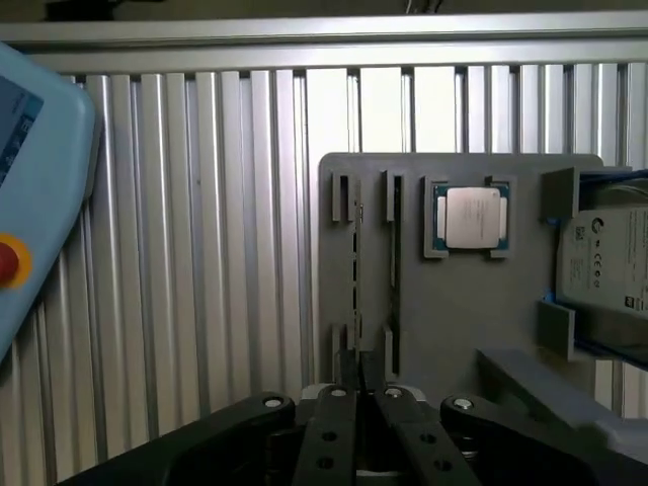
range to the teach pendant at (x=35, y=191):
10 inches.
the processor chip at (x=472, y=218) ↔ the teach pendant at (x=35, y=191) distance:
11 inches.
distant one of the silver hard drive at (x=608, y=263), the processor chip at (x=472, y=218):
The processor chip.
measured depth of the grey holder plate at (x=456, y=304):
11 inches.
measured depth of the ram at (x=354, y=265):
11 inches.
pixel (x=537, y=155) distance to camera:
11 inches.
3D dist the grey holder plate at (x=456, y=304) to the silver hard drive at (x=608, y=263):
4 inches.
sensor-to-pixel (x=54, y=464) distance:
12 inches.
